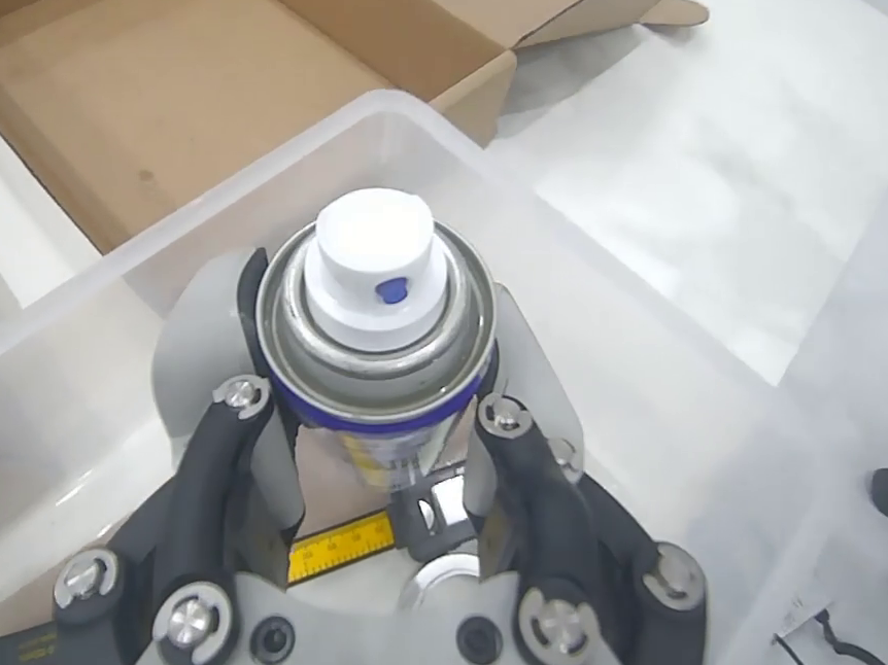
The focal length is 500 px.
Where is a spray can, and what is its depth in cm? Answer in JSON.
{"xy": [377, 306], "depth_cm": 8.9}
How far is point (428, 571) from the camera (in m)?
0.191
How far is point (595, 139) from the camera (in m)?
0.318
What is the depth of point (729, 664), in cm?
11.5
